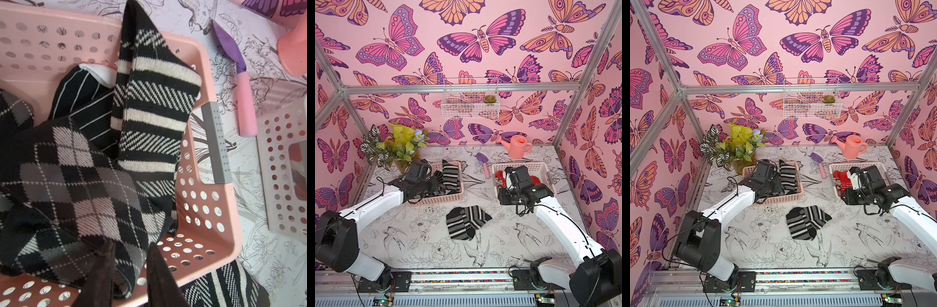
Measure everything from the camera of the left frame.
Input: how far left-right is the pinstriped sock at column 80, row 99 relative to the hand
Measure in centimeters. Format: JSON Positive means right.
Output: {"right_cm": -5.9}
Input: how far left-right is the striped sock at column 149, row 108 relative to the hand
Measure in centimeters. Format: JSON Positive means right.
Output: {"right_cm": 1.8}
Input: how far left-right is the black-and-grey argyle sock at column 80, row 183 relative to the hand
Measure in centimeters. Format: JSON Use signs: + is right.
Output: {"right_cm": -4.4}
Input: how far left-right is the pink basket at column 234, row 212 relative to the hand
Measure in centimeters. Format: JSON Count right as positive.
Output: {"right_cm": 9.9}
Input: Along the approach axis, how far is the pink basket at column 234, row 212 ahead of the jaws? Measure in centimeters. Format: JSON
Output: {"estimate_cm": 6.4}
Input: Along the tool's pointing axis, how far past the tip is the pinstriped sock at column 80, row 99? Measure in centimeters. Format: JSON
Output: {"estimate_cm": 14.3}
